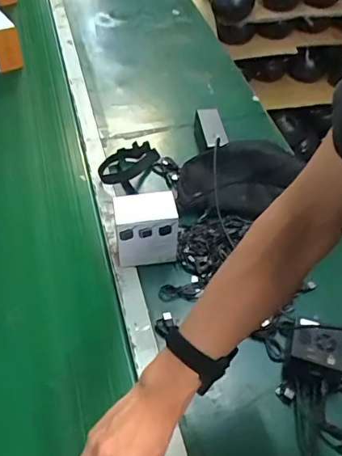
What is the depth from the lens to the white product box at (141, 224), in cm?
81.3
